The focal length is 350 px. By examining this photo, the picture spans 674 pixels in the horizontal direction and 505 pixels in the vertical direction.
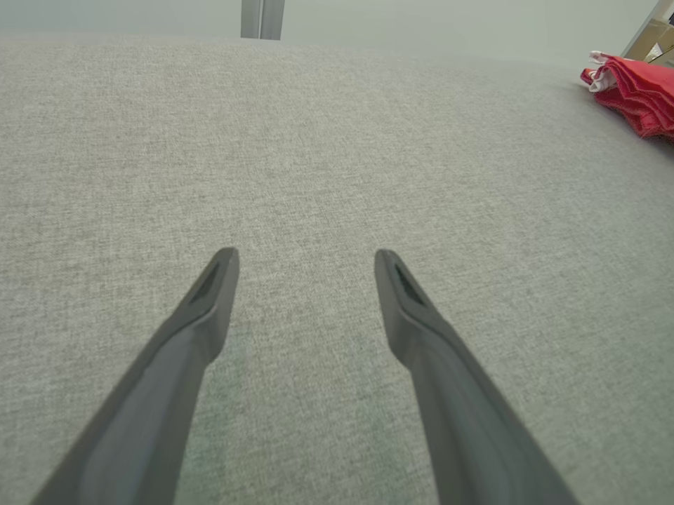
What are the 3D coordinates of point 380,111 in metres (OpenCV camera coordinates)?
(0.031, -0.103, 0.249)

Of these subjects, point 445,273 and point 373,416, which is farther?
point 445,273

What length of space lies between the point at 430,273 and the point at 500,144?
151mm

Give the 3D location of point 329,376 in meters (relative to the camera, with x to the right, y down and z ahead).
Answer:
(-0.003, 0.044, 0.123)

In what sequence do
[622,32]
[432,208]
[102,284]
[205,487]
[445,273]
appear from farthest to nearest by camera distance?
1. [622,32]
2. [432,208]
3. [445,273]
4. [102,284]
5. [205,487]

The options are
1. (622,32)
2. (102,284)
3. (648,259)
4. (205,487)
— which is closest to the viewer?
(205,487)

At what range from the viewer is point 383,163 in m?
0.21

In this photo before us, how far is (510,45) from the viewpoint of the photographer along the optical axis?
32.07 inches

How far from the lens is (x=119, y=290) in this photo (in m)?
0.12

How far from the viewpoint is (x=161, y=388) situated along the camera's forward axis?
0.205 ft

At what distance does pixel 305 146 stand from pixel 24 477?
7.27 inches

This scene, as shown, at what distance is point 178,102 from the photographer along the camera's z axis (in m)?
0.20

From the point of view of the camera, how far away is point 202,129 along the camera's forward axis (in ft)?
0.61

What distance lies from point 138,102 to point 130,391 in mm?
195

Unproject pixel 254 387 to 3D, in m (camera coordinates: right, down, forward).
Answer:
(-0.028, 0.046, 0.114)

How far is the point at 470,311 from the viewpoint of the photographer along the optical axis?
157mm

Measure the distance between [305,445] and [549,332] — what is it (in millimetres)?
121

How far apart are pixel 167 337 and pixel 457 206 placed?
0.17 meters

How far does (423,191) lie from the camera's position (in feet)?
0.65

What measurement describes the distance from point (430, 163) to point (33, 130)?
0.23m

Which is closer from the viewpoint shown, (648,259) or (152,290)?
(152,290)

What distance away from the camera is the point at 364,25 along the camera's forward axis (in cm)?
65.6

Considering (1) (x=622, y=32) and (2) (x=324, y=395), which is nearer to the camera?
(2) (x=324, y=395)
